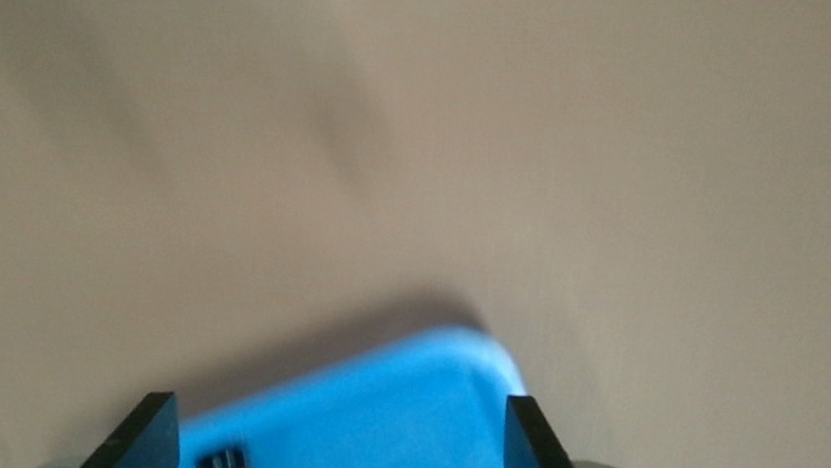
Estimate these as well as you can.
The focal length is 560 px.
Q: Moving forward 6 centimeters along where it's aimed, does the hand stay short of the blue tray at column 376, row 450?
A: Yes.
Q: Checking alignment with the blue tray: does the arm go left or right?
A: Right.
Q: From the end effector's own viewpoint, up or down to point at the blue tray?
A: Down.
